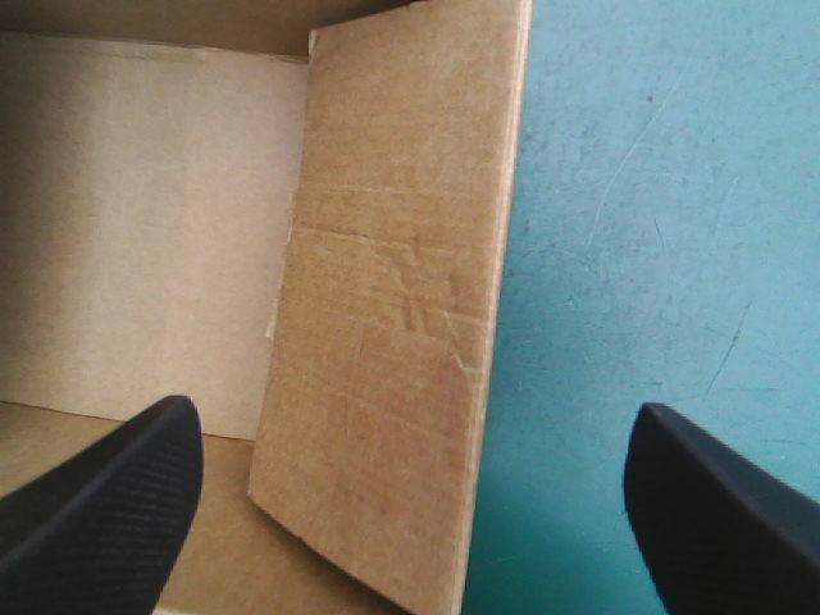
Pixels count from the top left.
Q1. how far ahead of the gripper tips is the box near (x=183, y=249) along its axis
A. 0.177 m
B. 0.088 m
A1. A

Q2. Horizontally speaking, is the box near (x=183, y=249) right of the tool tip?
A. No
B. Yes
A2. A

